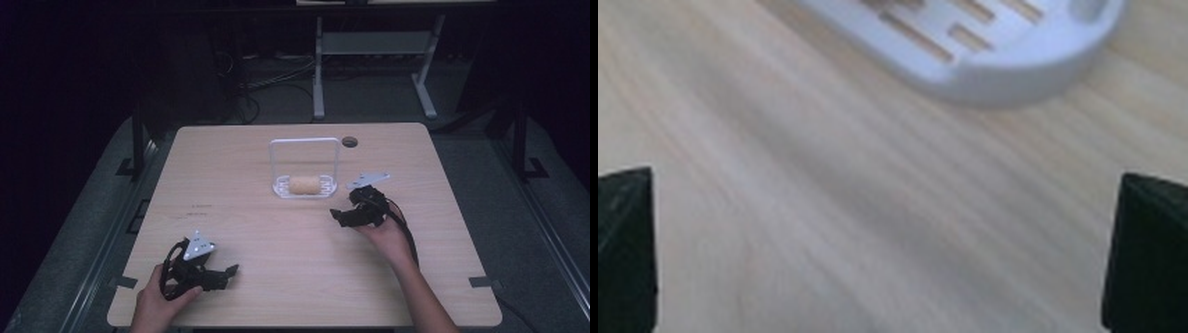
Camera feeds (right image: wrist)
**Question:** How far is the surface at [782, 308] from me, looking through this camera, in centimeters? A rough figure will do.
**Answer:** I'd say 15 cm.

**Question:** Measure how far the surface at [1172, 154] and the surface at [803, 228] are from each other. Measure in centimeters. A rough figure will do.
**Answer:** It's about 9 cm.

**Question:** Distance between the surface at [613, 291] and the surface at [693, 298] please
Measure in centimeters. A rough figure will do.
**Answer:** Around 7 cm.

